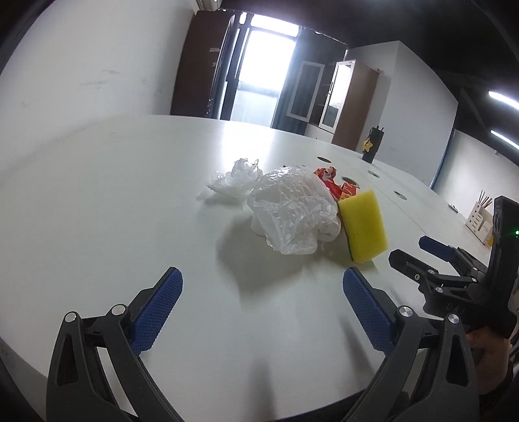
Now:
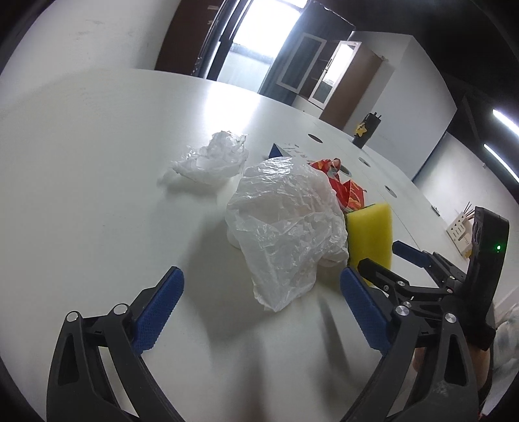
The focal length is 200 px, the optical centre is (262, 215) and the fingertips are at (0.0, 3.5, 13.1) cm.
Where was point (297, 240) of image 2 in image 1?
[293, 210]
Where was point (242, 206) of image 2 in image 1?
[257, 195]
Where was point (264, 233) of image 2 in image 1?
[271, 206]
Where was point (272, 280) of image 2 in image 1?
[278, 234]
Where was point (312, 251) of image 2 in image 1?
[305, 218]
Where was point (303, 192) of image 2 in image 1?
[295, 183]
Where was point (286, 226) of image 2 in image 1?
[284, 202]
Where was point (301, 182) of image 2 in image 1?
[294, 178]
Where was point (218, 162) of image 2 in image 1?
[240, 179]
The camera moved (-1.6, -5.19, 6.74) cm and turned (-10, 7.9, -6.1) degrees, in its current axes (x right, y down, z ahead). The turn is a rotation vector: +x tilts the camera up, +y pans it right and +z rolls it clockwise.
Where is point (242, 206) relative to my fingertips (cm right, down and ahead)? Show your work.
In image 1: (257, 195)
Lens distortion: small
Without the rotation = (257, 195) rotated by (10, -7.9, 6.1) degrees = (233, 156)
Disparity in y = 156 - 206 = -50 px
Pixels from centre = 156 - 215 = -59 px
Depth = (focal length * move down - pixels from centre * move ahead) / disparity = (200 * (-5.19) - (-59) * 6.74) / (-50) = (-1038 - (-397.66)) / (-50) = -640.34 / (-50) = 12.8 cm
Right of the camera = (x - centre x) * depth / focal length = (242 - 262) * 12.8 / 200 = -1.3 cm
Down from the camera = (y - centre y) * depth / focal length = (206 - 215) * 12.8 / 200 = -0.6 cm
Offset = (right, down, depth) - fingertips = (-1.3, -0.6, 12.8) - (0.0, 3.5, 13.1) = (-1.3, -4.1, -0.3) cm
If I closed now, would that point be between the fingertips? no
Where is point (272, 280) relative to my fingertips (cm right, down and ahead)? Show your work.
In image 1: (278, 234)
Lens distortion: small
Without the rotation = (278, 234) rotated by (10, -7.9, 6.1) degrees = (250, 199)
Disparity in y = 199 - 280 = -81 px
Pixels from centre = 199 - 215 = -16 px
Depth = (focal length * move down - pixels from centre * move ahead) / disparity = (200 * (-5.19) - (-16) * 6.74) / (-81) = (-1038 - (-107.84)) / (-81) = -930.16 / (-81) = 11.5 cm
Right of the camera = (x - centre x) * depth / focal length = (272 - 262) * 11.5 / 200 = 0.6 cm
Down from the camera = (y - centre y) * depth / focal length = (280 - 215) * 11.5 / 200 = 3.7 cm
Offset = (right, down, depth) - fingertips = (0.6, 3.7, 11.5) - (0.0, 3.5, 13.1) = (0.6, 0.2, -1.6) cm
If I closed now, would that point be between the fingertips? yes
